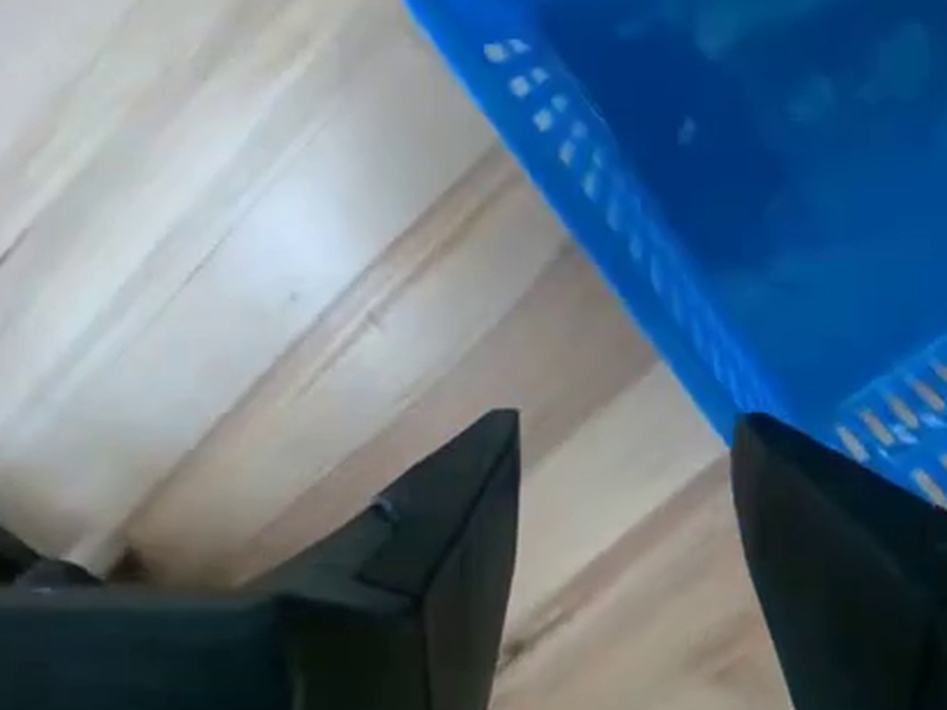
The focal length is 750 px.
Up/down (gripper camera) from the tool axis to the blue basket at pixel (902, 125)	up
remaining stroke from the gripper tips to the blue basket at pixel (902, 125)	9.6 cm
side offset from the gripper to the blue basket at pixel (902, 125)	right by 7.2 cm
